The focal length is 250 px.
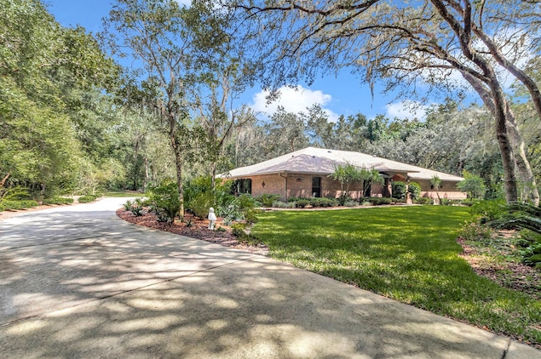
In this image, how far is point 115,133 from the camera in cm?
3051

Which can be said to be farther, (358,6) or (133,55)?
(133,55)

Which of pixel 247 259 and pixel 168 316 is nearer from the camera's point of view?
pixel 168 316

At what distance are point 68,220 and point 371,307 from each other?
10.1 m

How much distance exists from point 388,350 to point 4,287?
438 centimetres

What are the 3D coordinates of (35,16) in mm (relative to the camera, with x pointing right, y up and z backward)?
(-8100, 5623, -8632)

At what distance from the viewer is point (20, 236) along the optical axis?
20.0ft

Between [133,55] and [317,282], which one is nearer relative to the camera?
[317,282]

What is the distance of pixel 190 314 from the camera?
2504 millimetres

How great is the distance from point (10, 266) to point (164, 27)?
694 cm

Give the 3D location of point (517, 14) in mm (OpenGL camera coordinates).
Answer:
(6518, 4372, -6627)

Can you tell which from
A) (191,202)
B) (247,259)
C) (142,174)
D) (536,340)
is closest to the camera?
(536,340)

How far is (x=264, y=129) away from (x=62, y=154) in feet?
84.4

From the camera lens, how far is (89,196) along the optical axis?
59.4 feet

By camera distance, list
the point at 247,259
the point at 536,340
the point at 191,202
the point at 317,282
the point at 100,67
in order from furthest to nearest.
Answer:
the point at 191,202 → the point at 100,67 → the point at 247,259 → the point at 317,282 → the point at 536,340

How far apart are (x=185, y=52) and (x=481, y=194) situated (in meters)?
23.1

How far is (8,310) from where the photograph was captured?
255 centimetres

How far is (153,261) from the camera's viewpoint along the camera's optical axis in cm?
424

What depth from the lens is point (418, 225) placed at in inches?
359

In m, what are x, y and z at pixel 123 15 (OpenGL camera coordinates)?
(-4.33, 4.82, -7.36)

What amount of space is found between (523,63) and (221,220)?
11.5 meters

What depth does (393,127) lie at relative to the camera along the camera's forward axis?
40.9 m

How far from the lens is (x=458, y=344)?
2127mm
